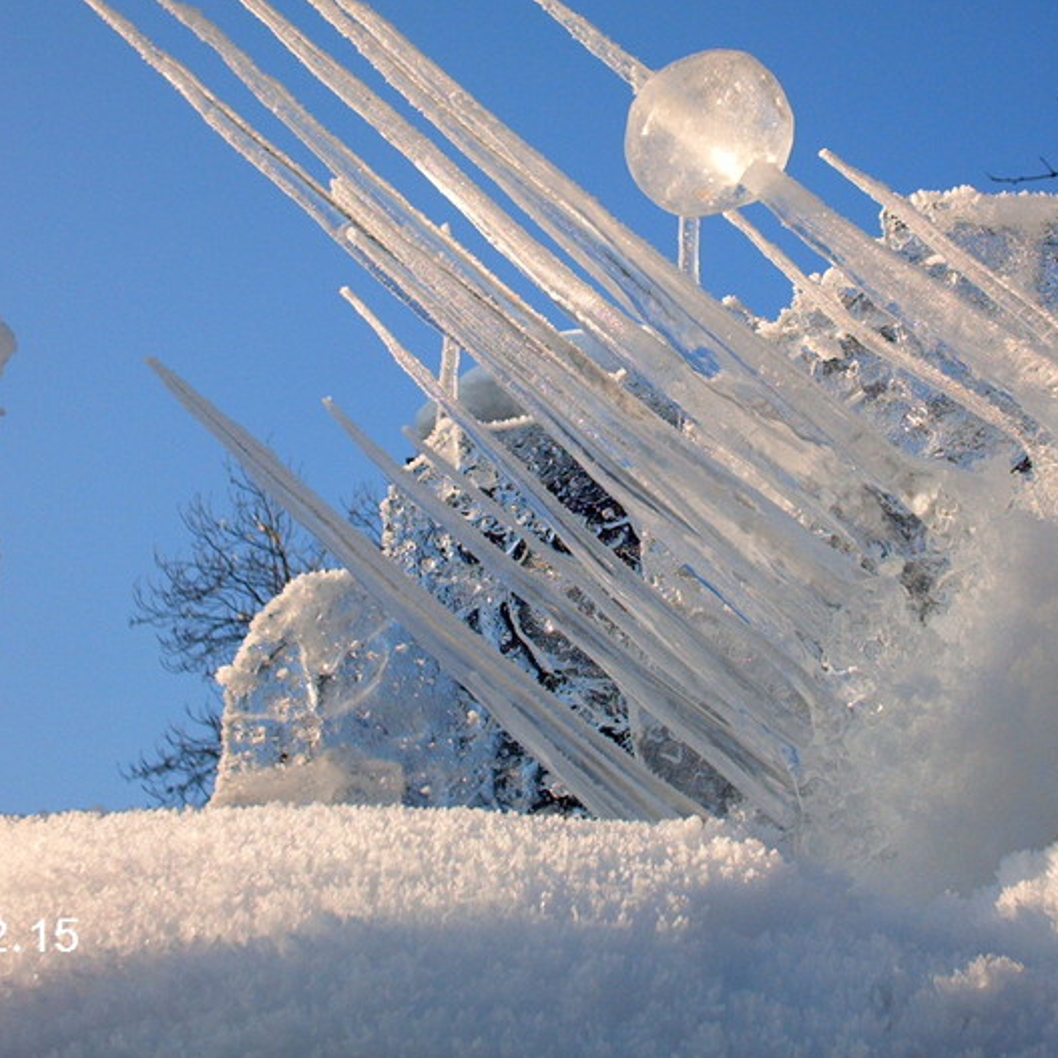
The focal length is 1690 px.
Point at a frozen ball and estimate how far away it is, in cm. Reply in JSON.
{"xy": [705, 131], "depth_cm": 94.0}
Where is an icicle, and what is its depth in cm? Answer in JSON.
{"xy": [625, 266], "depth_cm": 96.9}
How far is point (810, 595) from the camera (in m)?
0.990
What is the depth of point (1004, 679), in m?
0.868
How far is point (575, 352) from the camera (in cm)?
103.2
